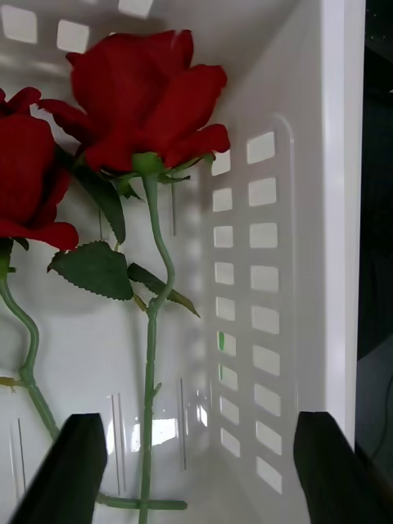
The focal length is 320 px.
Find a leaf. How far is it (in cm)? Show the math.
Position in the image: (97, 268)
Edge pixels: (58, 252), (128, 278)
Size in the image = sqrt((128 - 58)^2 + (278 - 252)^2) = 75 px
Physical size ≈ 4.1 cm
Distance = focal length * physical size / size in the image = 320 * 4.1 / 75 = 17.5 cm
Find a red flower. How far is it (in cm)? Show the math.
Position in the image: (30, 188)
Edge pixels: (38, 119), (38, 240)
Size in the image = 240 - 119 = 121 px
Physical size ≈ 4.9 cm
Distance = focal length * physical size / size in the image = 320 * 4.9 / 121 = 13.0 cm
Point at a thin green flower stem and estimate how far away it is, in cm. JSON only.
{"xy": [151, 184], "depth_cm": 17.3}
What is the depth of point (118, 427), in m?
0.217
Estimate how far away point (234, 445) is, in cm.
22.9
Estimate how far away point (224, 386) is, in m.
0.232
